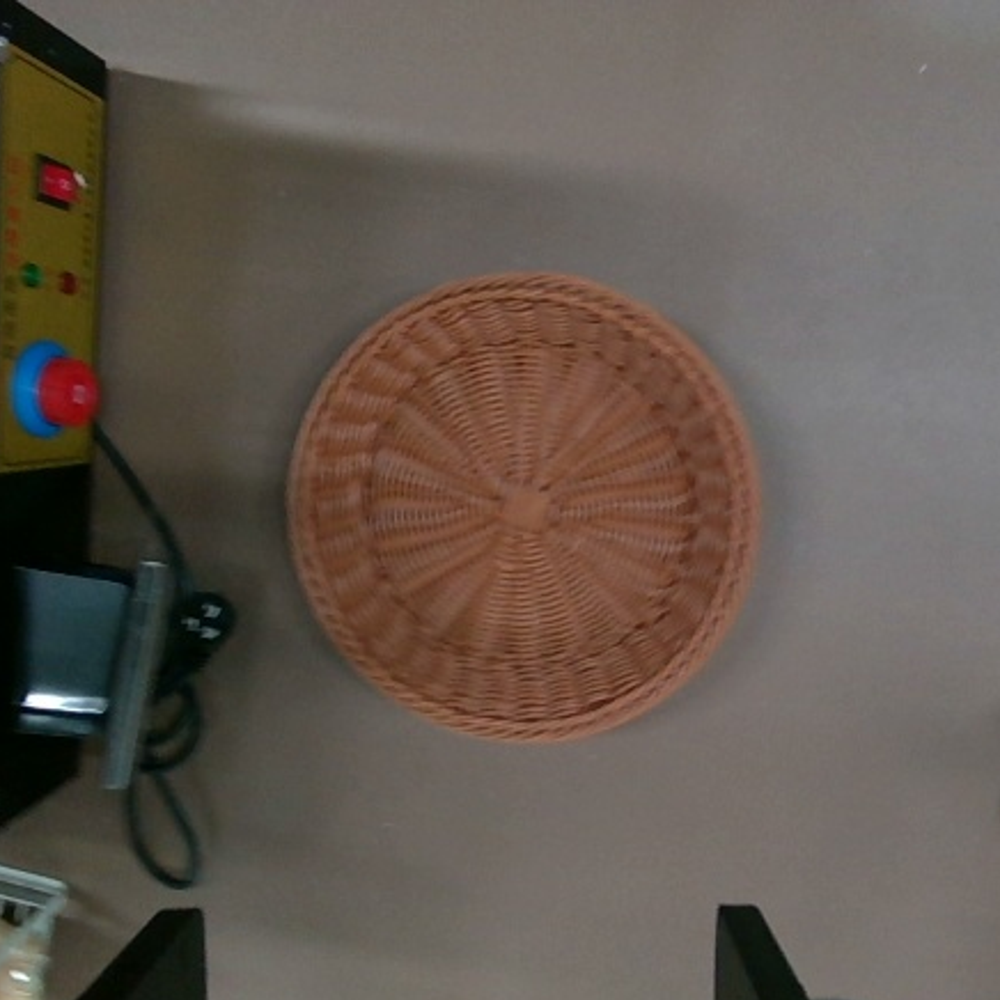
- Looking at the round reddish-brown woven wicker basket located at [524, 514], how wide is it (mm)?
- 290 millimetres
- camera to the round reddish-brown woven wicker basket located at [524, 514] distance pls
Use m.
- 0.584 metres
